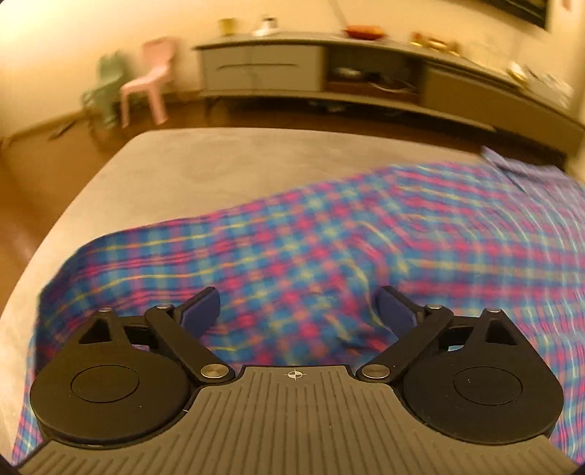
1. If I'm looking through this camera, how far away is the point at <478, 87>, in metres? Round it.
0.94 metres
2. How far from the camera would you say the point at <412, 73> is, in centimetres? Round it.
113 centimetres
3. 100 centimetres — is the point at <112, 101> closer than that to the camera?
No
